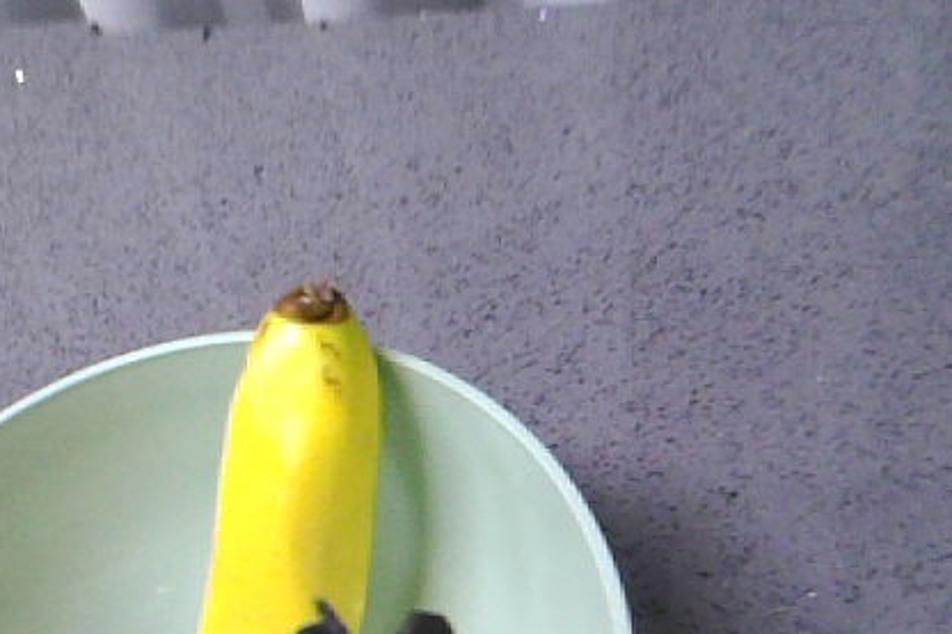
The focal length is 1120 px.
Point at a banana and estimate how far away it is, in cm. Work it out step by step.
Location: (303, 442)
Endpoints: (212, 567), (365, 597)
Size in the image = √((365 − 212)² + (597 − 567)²) = 156 px
Physical size ≈ 4.0 cm
Distance from the camera = focal length × physical size / size in the image = 1120 × 4.0 / 156 = 28.7 cm
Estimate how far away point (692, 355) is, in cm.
38.9
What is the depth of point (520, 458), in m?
0.262
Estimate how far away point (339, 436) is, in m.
0.272
